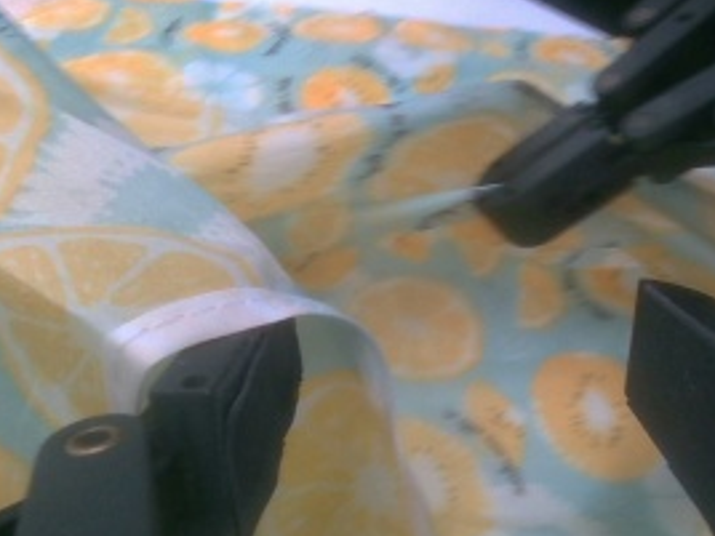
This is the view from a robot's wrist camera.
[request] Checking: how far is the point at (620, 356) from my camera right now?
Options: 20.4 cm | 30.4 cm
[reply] 20.4 cm
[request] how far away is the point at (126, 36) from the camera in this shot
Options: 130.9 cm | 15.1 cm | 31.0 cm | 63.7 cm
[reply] 31.0 cm
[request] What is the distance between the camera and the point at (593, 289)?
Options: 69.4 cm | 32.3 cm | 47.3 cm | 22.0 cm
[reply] 22.0 cm
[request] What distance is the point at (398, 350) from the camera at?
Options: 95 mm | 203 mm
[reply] 203 mm
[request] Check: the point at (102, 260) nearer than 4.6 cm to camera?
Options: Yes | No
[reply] No
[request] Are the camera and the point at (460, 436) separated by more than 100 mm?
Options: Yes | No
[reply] Yes
